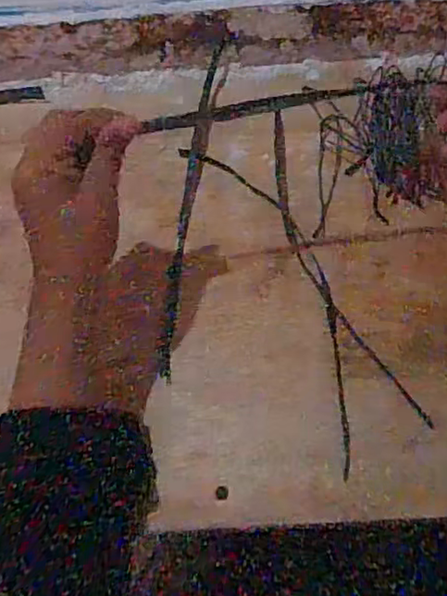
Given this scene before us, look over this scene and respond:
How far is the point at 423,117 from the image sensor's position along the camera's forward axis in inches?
18.63

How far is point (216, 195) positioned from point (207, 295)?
86 millimetres

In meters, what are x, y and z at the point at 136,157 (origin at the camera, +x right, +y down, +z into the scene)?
(-0.070, -0.114, 0.482)

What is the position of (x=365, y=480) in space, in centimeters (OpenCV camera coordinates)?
(8.9, 11.1, 39.0)

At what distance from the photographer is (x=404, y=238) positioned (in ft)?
1.440

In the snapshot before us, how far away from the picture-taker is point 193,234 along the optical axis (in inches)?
18.35

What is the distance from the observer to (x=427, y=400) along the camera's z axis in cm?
39.9

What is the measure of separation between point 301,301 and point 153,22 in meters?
0.288

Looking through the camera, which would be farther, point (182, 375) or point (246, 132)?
point (246, 132)

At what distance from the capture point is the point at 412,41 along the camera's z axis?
50.4cm

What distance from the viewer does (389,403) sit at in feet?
1.320

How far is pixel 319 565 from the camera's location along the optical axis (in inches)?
15.03

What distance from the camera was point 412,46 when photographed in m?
0.507

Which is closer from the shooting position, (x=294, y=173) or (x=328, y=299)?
(x=328, y=299)

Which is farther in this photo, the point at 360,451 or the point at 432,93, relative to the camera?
the point at 432,93

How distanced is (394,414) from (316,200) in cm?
16.8

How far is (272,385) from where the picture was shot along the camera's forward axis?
1.375ft

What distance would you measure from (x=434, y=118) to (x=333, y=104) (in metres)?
0.086

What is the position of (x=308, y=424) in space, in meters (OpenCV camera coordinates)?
(0.057, 0.080, 0.407)

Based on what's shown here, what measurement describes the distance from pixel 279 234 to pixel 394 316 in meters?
0.105

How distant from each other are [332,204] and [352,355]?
0.119 meters
